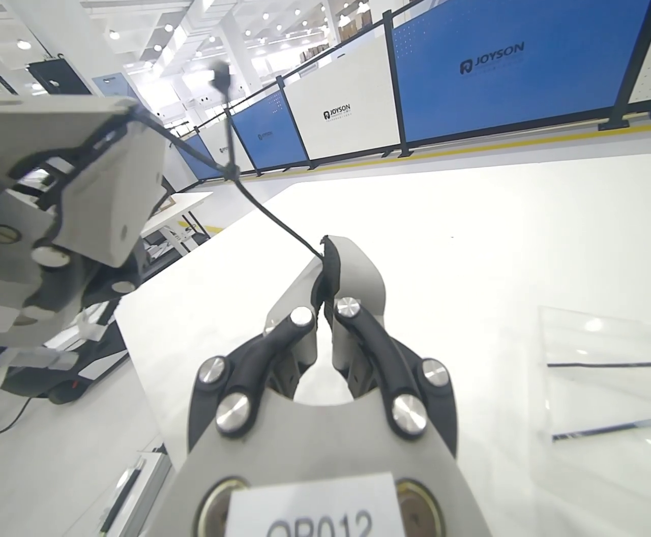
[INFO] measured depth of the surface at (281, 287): 34.1 centimeters
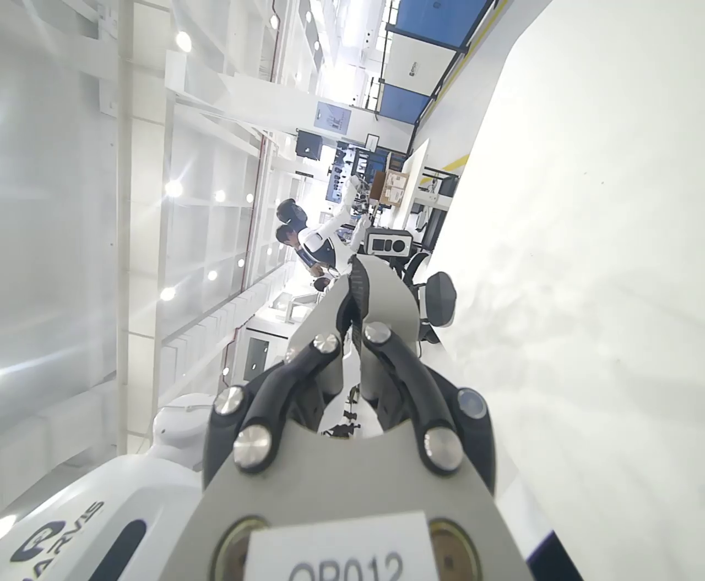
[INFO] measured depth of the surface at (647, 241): 17.7 centimeters
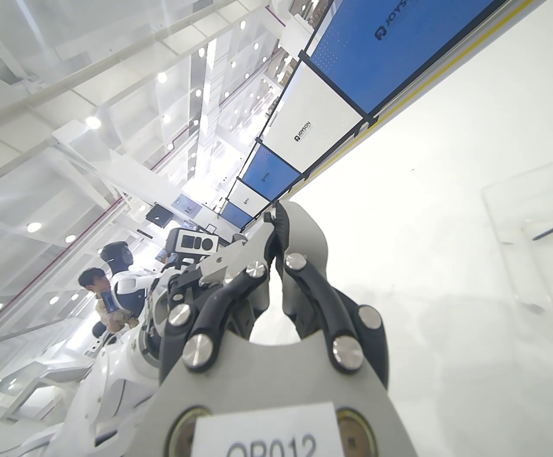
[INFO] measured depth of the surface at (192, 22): 352.4 centimeters
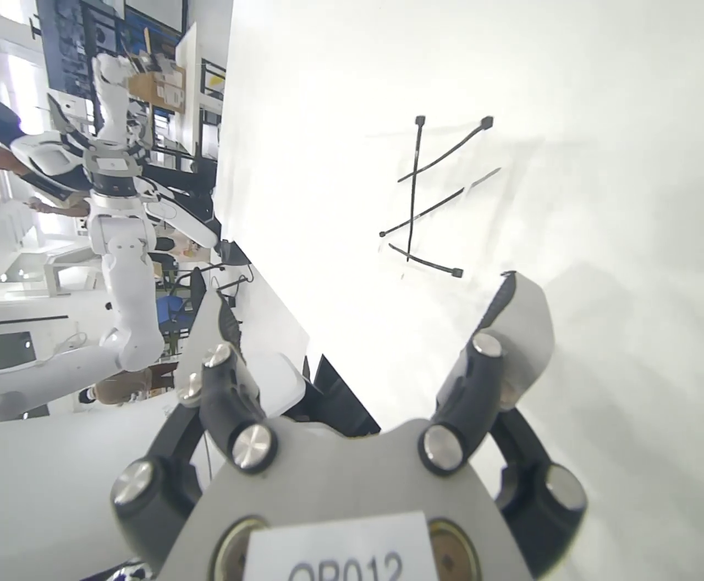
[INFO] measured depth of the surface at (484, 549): 4.5 centimeters
